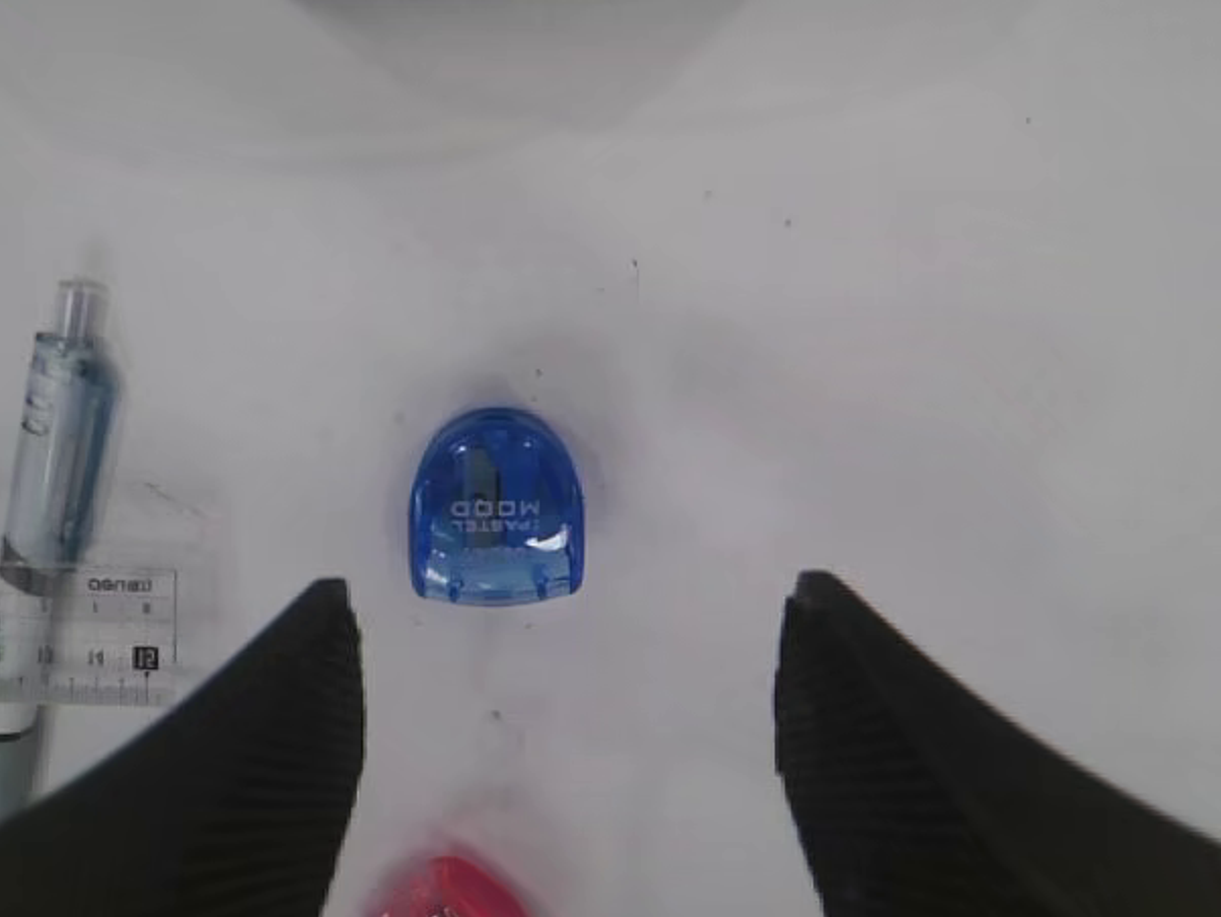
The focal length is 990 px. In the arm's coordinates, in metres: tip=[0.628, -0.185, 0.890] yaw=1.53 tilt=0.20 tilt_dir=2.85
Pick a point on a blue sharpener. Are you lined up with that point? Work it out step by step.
Blue sharpener: at (499, 510)
Going straight down, the gripper lands at: (537, 420)
Error right in the image ~ -0.008 m
Error up in the image ~ -0.017 m
Image right, in the arm's axes = (cos(yaw), sin(yaw)) = (cos(1.53), sin(1.53)) = (0.041, 0.999)
Image up, in the arm's axes = (-sin(yaw), cos(yaw)) = (-0.999, 0.041)
Move = error right * image right + error up * image up = -0.008 * (0.041, 0.999) + (-0.017) * (-0.999, 0.041) = (0.017, -0.009) m
Goal = tip + move = (0.628, -0.185) + (0.017, -0.009) = (0.645, -0.194) m
Distance to move = sqrt(0.017**2 + (-0.009)**2) = 0.019 m
Lined up (within 0.02 m)? 0.019 < 0.02, so yes
